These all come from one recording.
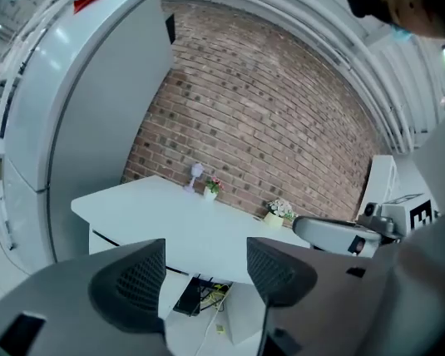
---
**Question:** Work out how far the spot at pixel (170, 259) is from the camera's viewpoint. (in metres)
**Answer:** 0.217 m

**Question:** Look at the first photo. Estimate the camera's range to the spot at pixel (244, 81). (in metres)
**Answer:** 0.770 m

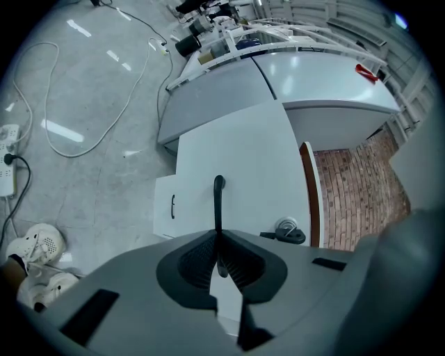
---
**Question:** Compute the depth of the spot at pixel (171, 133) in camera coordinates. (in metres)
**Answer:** 0.527 m

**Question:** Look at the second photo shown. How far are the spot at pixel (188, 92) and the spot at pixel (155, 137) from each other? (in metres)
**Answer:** 0.368 m

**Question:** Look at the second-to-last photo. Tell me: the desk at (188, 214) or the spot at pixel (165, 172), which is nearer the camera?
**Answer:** the desk at (188, 214)

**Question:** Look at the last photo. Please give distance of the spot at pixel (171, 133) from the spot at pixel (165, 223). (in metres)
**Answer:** 0.490 m

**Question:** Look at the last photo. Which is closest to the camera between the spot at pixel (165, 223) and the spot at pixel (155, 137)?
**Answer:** the spot at pixel (165, 223)

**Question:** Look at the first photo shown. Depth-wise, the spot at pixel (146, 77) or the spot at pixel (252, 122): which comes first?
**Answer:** the spot at pixel (146, 77)

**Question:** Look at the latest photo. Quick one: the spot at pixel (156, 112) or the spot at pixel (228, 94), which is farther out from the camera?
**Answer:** the spot at pixel (156, 112)

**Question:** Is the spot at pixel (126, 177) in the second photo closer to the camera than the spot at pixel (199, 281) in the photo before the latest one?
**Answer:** yes

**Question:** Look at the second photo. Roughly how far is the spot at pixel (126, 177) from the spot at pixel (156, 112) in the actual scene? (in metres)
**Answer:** 0.500 m

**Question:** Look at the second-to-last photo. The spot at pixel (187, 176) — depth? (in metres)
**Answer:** 0.791 m

